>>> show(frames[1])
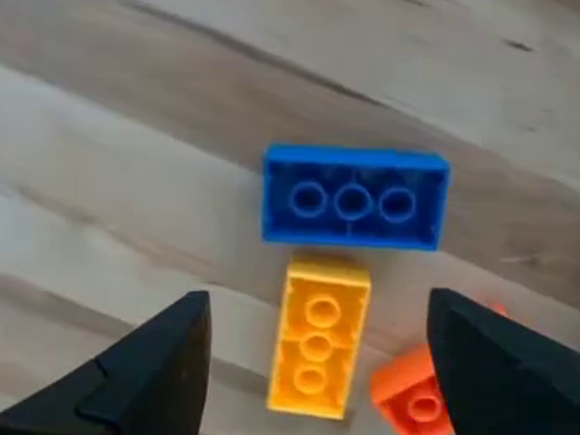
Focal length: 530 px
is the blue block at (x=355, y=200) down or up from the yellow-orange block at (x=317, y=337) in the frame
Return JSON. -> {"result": "up"}
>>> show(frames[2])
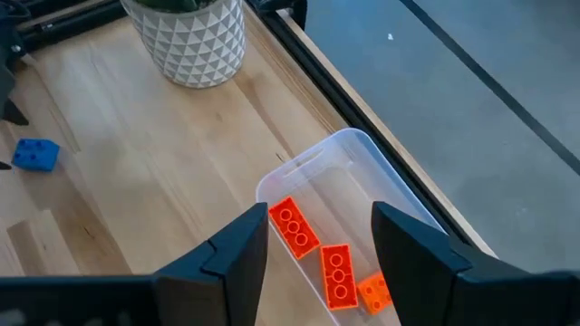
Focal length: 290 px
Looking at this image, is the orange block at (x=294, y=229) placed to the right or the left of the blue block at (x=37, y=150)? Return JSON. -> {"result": "right"}
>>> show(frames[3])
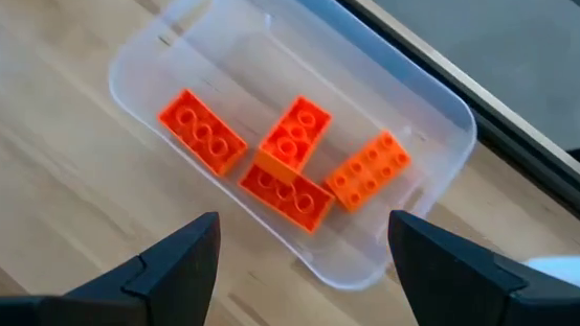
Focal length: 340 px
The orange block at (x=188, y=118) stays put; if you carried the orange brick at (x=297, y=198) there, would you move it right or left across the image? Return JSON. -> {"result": "left"}
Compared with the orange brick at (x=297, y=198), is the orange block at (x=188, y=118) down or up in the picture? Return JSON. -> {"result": "up"}
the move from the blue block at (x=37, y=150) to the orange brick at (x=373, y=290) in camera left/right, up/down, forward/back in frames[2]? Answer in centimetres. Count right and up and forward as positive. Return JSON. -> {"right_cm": 39, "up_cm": -15, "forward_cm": -2}
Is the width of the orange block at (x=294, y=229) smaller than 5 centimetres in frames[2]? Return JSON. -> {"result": true}
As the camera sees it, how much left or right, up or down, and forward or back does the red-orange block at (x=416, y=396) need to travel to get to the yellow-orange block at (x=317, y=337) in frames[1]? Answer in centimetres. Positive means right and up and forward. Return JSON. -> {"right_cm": -4, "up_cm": 3, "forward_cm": -1}
